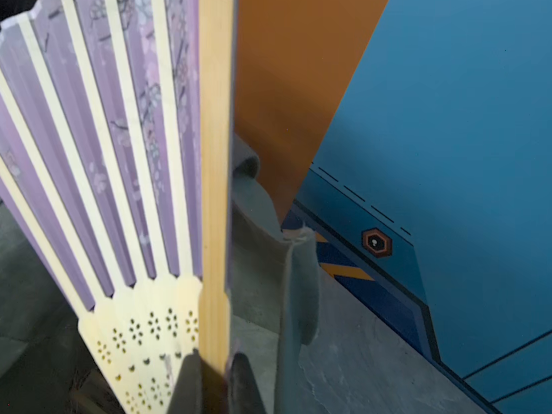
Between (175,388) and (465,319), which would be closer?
(175,388)

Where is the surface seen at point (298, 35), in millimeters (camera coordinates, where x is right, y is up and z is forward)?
(27, 216, 450)

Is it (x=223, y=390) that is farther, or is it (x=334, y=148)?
(x=334, y=148)

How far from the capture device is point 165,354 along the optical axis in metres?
0.107

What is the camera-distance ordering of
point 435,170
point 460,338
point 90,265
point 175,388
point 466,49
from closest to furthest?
point 175,388
point 90,265
point 466,49
point 435,170
point 460,338

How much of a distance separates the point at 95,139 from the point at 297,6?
417 millimetres

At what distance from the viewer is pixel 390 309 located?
0.560 meters

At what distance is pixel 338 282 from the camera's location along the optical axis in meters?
0.597

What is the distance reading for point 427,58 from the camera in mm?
382

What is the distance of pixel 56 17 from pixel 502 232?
18.22 inches

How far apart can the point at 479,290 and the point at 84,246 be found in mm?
485

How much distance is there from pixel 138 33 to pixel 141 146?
0.098 feet

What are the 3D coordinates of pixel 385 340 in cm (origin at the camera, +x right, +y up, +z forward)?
(15.8, -18.5, 55.7)

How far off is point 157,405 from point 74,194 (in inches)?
2.66

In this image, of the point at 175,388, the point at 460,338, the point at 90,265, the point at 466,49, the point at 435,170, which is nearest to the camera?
the point at 175,388

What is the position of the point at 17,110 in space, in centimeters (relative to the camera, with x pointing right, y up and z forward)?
(-7.7, 2.7, 8.7)

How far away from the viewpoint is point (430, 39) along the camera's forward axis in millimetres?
372

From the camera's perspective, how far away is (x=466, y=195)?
42.6 centimetres

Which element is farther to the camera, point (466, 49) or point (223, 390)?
point (466, 49)

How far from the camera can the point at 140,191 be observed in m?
0.099

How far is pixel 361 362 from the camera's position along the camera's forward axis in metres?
0.520

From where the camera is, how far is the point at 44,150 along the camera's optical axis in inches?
3.61

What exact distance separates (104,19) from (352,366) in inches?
20.46
